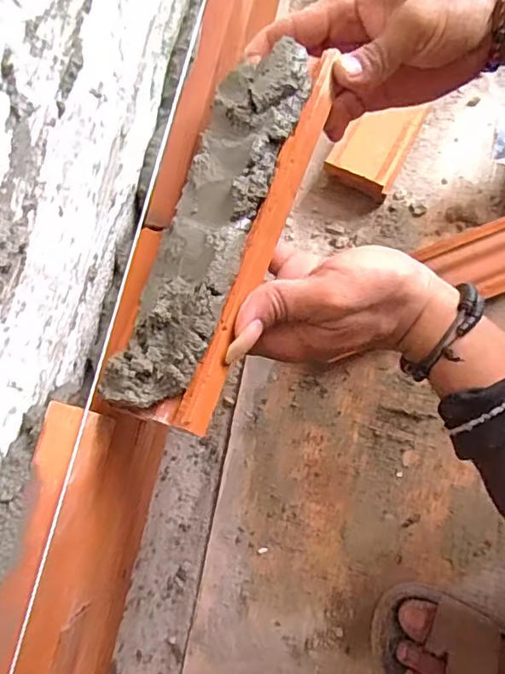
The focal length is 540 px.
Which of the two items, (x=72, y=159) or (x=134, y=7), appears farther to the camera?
(x=134, y=7)

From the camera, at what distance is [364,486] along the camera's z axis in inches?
18.37

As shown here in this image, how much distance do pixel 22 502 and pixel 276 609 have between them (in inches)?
11.38

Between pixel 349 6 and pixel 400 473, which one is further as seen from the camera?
pixel 400 473

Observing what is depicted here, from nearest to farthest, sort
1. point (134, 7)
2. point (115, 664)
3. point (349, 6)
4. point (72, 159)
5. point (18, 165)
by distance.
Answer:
point (18, 165) < point (72, 159) < point (134, 7) < point (349, 6) < point (115, 664)

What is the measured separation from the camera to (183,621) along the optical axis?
0.451m

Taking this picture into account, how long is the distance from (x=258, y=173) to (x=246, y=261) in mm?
48

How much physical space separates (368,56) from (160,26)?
0.403ft

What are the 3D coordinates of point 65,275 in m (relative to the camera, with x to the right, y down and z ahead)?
(-0.092, -0.030, 0.262)

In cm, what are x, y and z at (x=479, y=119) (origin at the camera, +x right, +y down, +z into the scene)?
(22.5, -21.6, 53.1)

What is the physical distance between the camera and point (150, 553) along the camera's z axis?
464 mm

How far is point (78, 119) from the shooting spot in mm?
241

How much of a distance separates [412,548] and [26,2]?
45.5 centimetres

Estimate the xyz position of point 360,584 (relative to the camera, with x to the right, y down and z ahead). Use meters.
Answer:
(0.091, 0.208, 0.450)

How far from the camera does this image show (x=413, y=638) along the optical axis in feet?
1.372

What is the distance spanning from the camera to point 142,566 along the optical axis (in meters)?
0.464

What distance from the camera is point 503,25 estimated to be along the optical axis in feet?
1.002

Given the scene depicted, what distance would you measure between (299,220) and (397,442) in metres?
0.223

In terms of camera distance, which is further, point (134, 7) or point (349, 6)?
point (349, 6)

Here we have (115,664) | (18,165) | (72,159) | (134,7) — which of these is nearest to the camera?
(18,165)

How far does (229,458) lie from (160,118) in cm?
27.9

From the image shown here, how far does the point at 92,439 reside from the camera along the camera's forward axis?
0.267 m

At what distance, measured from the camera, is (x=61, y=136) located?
23.0cm
